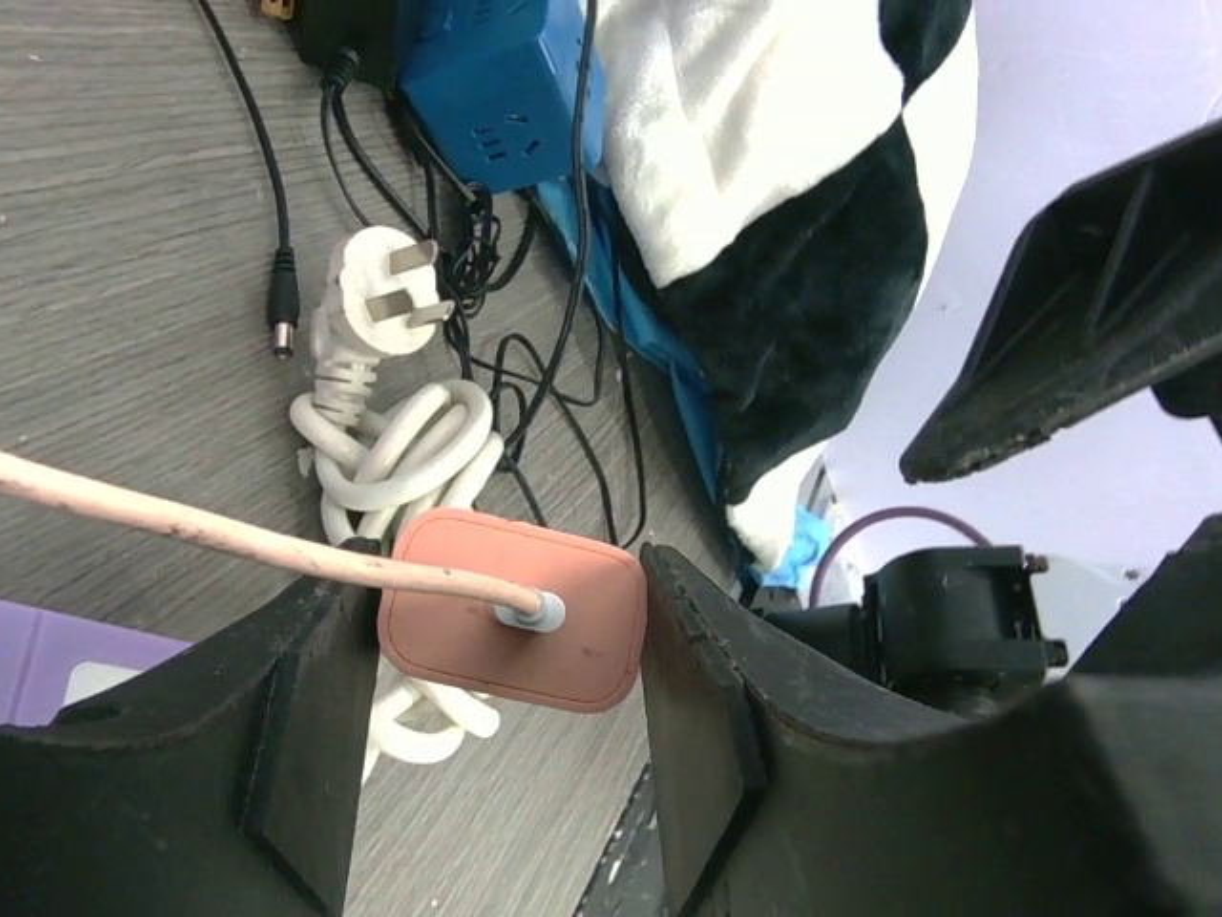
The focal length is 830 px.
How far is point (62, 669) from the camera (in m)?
0.142
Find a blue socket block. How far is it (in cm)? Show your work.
Location: (487, 75)
Edges: (407, 96), (573, 96)
Size in the image = 573 - 407 = 166 px
Real size ≈ 6.1 cm
Depth = focal length × real size / size in the image = 830 × 6.1 / 166 = 30.5 cm
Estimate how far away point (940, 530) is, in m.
0.721
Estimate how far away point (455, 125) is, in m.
0.310
